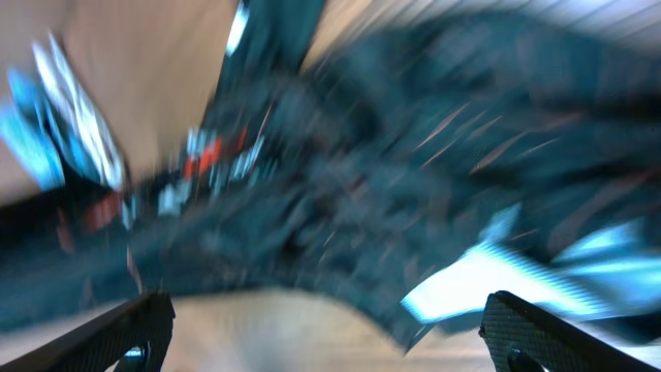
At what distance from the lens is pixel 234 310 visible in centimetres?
53.2

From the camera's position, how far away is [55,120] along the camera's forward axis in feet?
1.799

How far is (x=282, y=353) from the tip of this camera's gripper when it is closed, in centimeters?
44.8

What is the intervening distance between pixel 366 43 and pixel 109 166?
0.513m

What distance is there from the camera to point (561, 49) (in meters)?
0.175

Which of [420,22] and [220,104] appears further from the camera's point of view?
[220,104]

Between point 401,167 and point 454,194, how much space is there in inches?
1.77

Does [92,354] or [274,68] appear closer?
[92,354]

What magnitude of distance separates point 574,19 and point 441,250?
0.550 feet

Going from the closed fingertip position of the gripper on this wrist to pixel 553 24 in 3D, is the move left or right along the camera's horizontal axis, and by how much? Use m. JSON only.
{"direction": "right", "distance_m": 0.117}

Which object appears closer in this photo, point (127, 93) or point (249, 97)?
point (249, 97)

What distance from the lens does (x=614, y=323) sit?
0.670ft

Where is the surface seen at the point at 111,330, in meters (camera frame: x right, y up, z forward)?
(-0.045, -0.030, 0.069)

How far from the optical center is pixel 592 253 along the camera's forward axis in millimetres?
200

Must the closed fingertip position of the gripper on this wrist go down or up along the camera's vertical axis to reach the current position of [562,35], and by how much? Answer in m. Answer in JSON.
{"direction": "up", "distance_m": 0.112}

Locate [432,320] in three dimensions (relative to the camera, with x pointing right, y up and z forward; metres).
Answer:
(0.091, -0.118, 0.290)

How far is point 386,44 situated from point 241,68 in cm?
15.6

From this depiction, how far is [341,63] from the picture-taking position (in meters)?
0.255

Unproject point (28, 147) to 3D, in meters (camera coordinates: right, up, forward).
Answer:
(-0.542, 0.068, 0.601)

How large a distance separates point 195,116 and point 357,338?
1.037 ft

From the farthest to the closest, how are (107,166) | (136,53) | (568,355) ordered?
1. (107,166)
2. (136,53)
3. (568,355)

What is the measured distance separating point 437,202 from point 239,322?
42.2 cm

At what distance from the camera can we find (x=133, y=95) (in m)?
0.479

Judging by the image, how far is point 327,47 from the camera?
257 mm

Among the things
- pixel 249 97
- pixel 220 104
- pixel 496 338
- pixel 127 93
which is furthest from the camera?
pixel 127 93

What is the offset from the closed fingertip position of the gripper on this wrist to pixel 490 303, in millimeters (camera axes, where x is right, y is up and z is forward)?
(46, 1, -1)

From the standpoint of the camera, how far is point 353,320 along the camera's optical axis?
356mm
